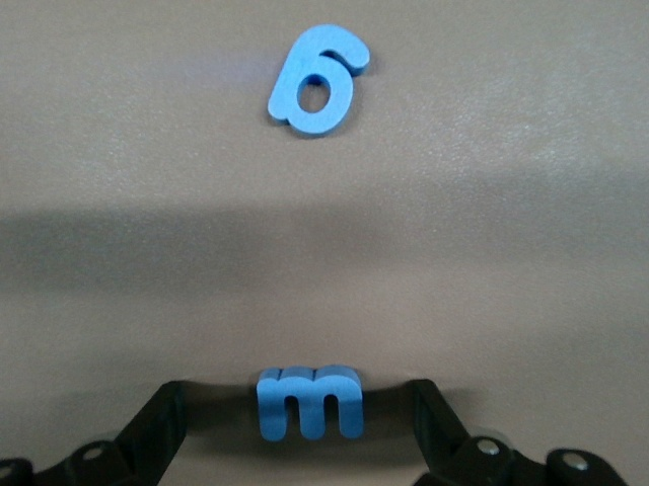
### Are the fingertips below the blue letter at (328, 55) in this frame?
yes

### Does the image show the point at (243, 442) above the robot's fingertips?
no

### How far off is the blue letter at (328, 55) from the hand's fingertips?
about 12.7 cm

